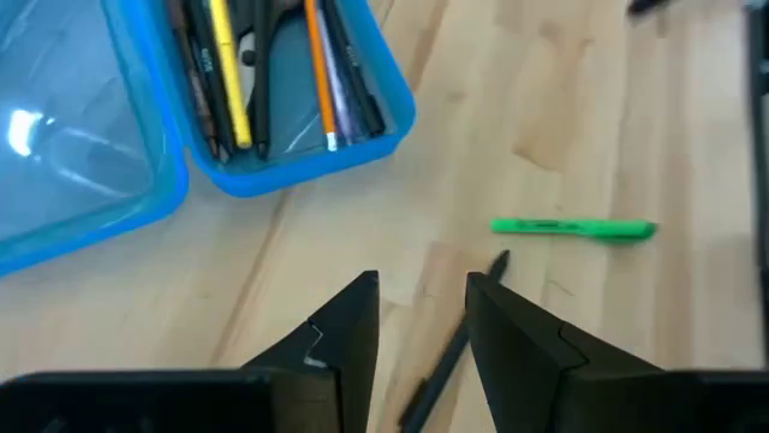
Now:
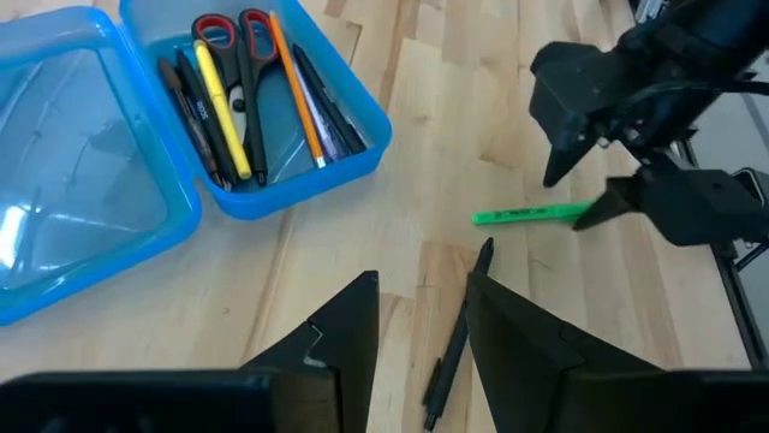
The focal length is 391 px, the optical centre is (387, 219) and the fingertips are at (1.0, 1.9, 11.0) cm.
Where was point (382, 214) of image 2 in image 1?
[391, 207]
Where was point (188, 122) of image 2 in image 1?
[188, 73]
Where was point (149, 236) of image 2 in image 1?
[132, 202]
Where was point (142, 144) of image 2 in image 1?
[135, 96]
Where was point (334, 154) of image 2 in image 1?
[348, 131]
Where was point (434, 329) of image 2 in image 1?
[426, 345]
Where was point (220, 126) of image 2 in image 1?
[223, 83]
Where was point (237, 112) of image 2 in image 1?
[246, 66]
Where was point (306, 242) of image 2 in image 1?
[303, 229]
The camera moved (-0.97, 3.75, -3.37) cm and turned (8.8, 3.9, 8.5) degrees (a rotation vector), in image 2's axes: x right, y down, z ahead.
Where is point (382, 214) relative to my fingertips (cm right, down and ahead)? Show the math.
Same point in image 1: (391, 207)
Lens distortion: small
Corrected for the turn = (391, 207) rotated by (-8.8, -3.9, -8.5) degrees = (367, 269)
Parallax in y = 269 - 214 = 55 px
Pixels from centre = 269 - 219 = 50 px
Depth = (focal length · move down - pixels from centre · move ahead) / parallax = (391 · 3.75 - 50 · (-3.37)) / 55 = (1466.25 - (-168.5)) / 55 = 1634.75 / 55 = 29.7 cm
Right of the camera = (x - centre x) · depth / focal length = (382 - 387) · 29.7 / 391 = -0.4 cm
Down from the camera = (y - centre y) · depth / focal length = (214 - 219) · 29.7 / 391 = -0.4 cm
From the fingertips = (right, down, depth) - fingertips = (-0.4, -0.4, 29.7) - (1.0, 1.9, 11.0) = (-1.4, -2.3, 18.7) cm
Would closing now pinch that exact spot? no
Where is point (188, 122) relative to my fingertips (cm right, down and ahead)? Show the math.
Same point in image 1: (188, 73)
Lens distortion: small
Corrected for the turn = (188, 73) rotated by (-8.8, -3.9, -8.5) degrees = (147, 166)
Parallax in y = 166 - 122 = 44 px
Pixels from centre = 166 - 219 = -53 px
Depth = (focal length · move down - pixels from centre · move ahead) / parallax = (391 · 3.75 - (-53) · (-3.37)) / 44 = (1466.25 - 178.61) / 44 = 1287.64 / 44 = 29.3 cm
Right of the camera ≈ -15.1 cm
Down from the camera ≈ -7.4 cm
From the fingertips = (right, down, depth) - fingertips = (-15.1, -7.4, 29.3) - (1.0, 1.9, 11.0) = (-16.1, -9.3, 18.3) cm
Would closing now pinch that exact spot? no
